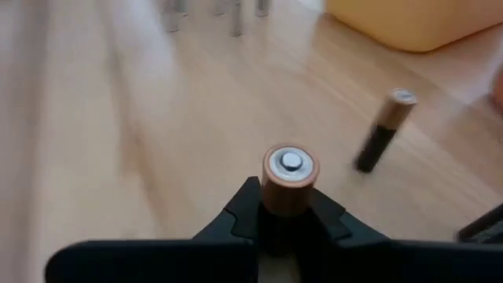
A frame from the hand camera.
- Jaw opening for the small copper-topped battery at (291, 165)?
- approx. 1.3 cm
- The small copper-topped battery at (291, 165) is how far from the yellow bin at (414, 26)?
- approx. 17.9 cm
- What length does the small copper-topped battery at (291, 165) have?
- approx. 2.2 cm
